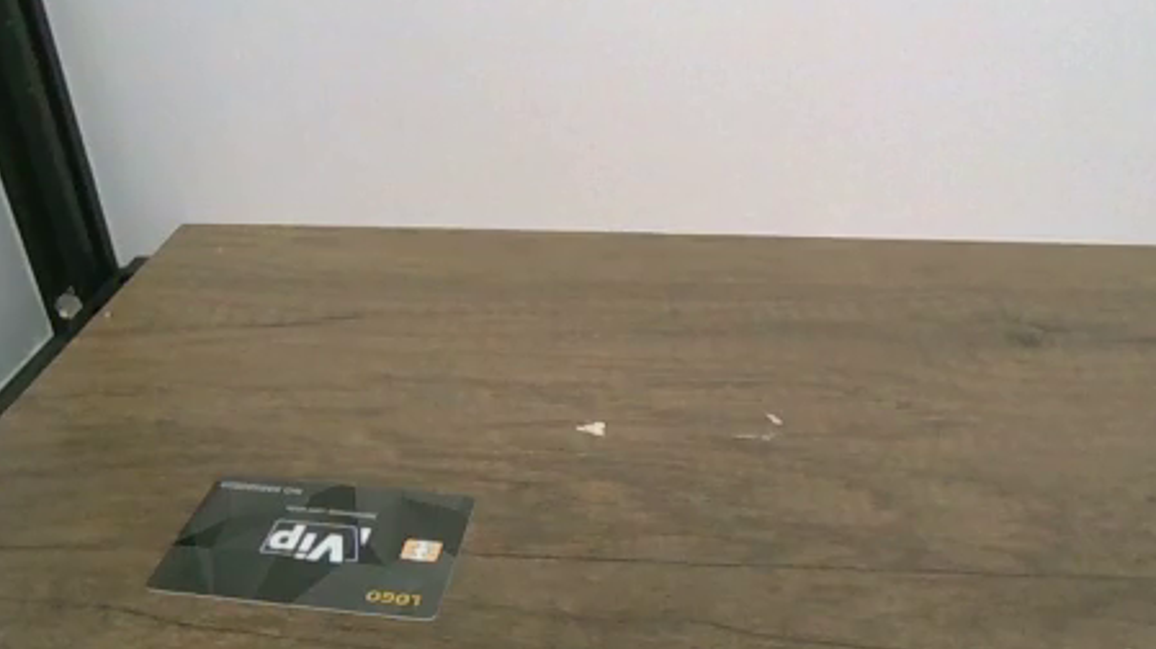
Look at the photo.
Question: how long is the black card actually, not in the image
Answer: 8.6 cm

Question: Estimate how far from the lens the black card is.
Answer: 30.1 cm

